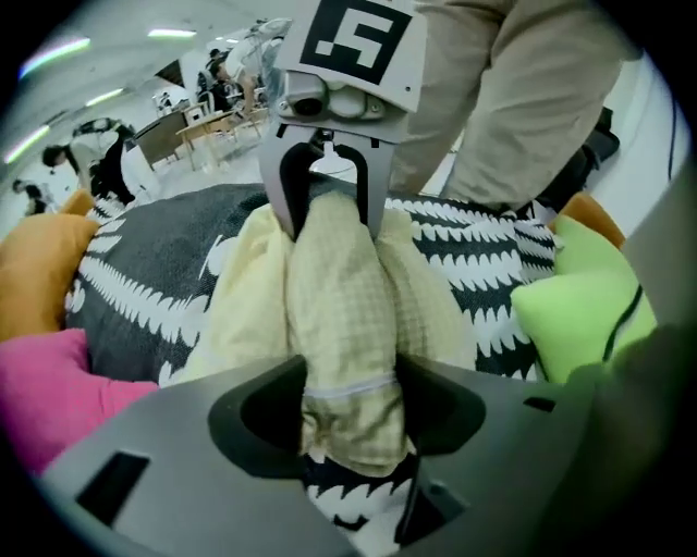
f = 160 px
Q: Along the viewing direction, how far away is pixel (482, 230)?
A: approx. 7.1 inches
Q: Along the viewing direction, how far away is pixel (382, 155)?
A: approx. 4.3 inches
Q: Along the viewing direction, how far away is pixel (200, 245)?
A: approx. 5.9 inches
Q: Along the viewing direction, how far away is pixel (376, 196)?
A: approx. 4.9 inches
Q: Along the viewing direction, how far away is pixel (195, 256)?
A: approx. 5.6 inches
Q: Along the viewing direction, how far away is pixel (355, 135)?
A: approx. 4.1 inches
